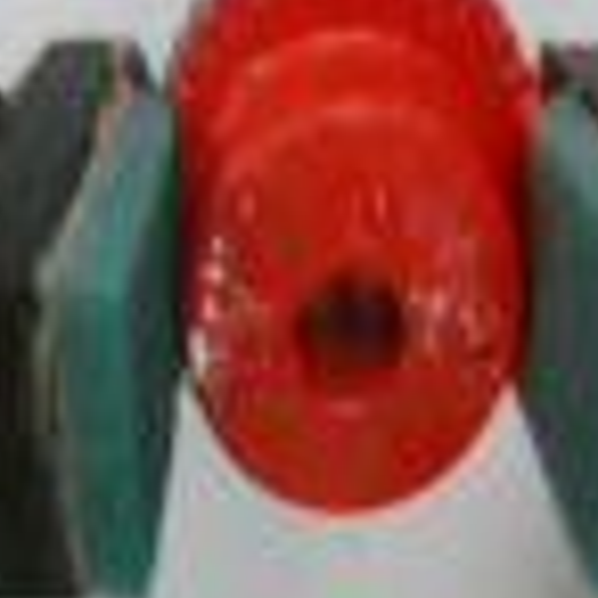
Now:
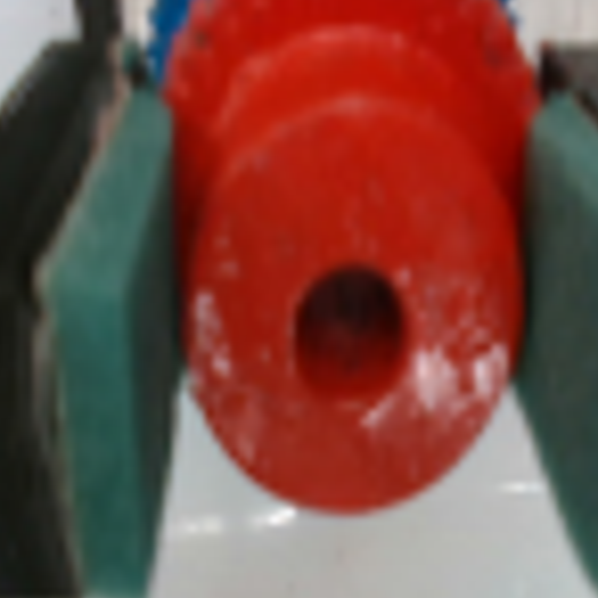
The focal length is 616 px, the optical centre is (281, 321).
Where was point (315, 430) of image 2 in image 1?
moved
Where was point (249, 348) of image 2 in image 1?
moved
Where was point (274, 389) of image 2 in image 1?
moved
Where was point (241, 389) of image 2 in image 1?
moved
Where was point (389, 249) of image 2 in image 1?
moved
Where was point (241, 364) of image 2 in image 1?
moved
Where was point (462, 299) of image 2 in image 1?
moved
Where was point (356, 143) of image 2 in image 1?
moved
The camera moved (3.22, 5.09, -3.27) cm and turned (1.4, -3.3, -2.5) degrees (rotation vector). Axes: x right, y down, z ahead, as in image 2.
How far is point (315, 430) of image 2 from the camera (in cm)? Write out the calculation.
Same point in image 1: it moved, so can't triangulate
Depth by eye: about 9.7 cm
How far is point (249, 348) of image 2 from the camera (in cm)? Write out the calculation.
Same point in image 1: it moved, so can't triangulate
Depth by eye: about 9.4 cm
